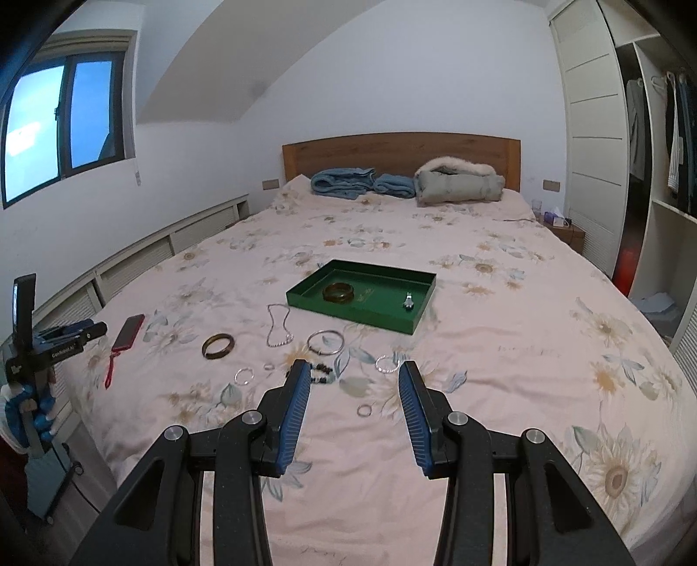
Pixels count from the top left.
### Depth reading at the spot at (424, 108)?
It's about 1.57 meters away.

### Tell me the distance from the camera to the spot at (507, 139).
Depth: 1.48 meters.

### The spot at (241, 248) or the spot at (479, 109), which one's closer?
The spot at (241, 248) is closer to the camera.

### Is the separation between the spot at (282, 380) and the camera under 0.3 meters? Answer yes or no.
No

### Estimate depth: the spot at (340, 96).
Roughly 1.66 meters from the viewpoint.

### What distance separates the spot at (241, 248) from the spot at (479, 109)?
approx 1.86 meters

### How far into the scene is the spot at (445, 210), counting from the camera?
Looks like 1.38 meters.

